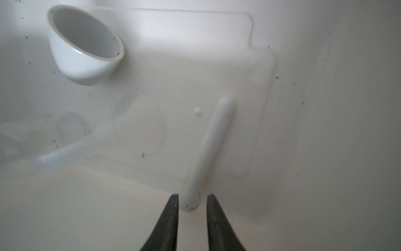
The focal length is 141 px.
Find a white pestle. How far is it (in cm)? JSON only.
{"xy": [213, 141], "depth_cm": 12.3}
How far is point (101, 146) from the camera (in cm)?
15.8
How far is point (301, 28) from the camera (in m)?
0.09
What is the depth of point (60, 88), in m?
0.15
